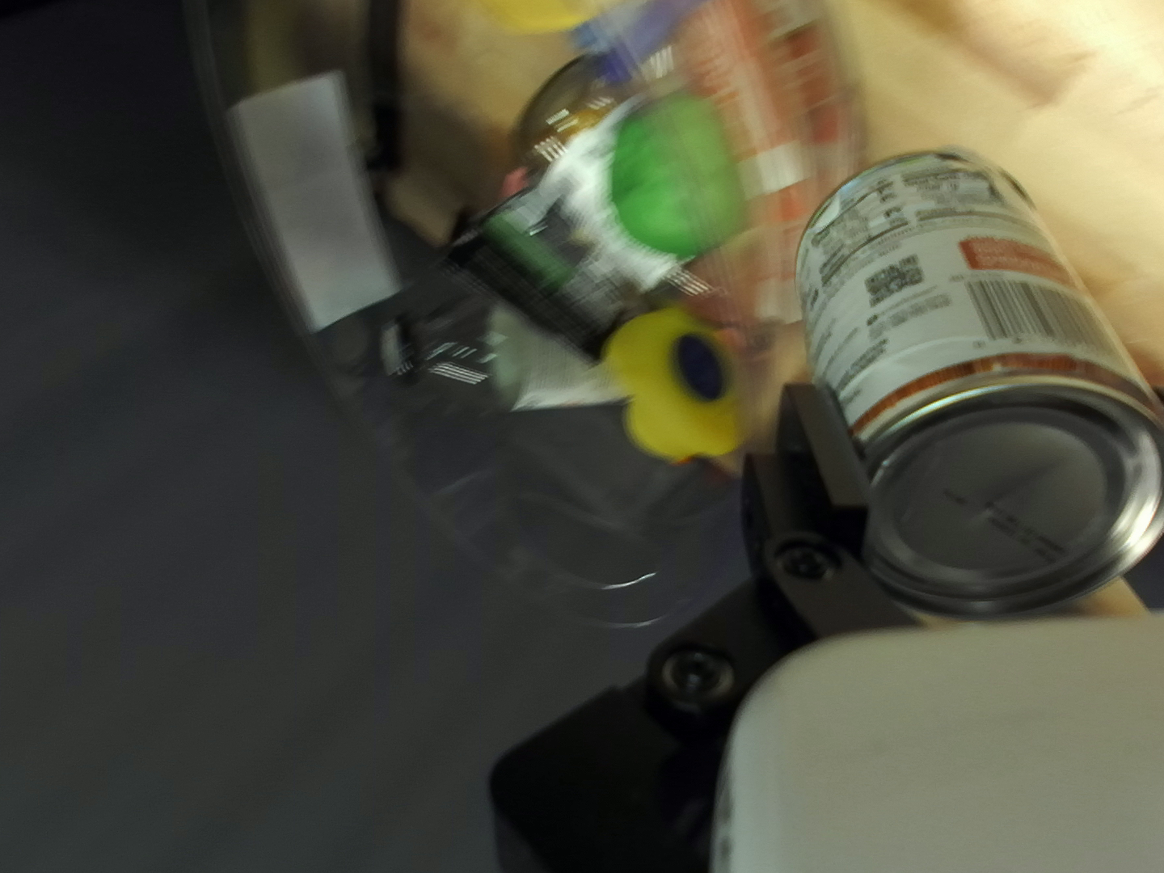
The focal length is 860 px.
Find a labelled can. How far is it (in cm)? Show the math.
Position in the image: (979, 377)
Edges: (846, 418), (1120, 342)
Apparent span = sqrt((1120 - 846)^2 + (418 - 342)^2) = 284 px
True span: about 4.3 cm
Depth = focal length * true span / apparent span = 860 * 4.3 / 284 = 13.0 cm
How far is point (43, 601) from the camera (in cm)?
52.8
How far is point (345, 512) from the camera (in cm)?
61.0
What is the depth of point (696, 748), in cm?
9.0
